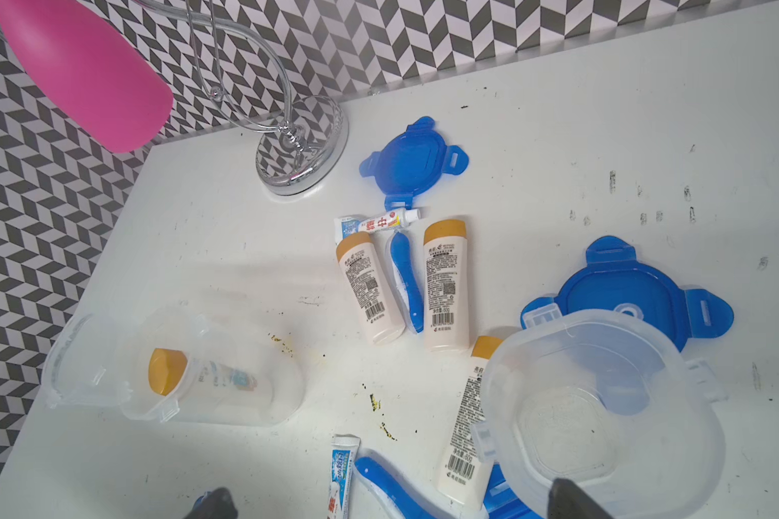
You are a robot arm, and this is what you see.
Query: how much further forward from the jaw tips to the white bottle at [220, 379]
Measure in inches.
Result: about 5.5 inches
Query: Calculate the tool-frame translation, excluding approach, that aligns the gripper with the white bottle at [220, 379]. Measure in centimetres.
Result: left 11.3 centimetres, down 6.7 centimetres
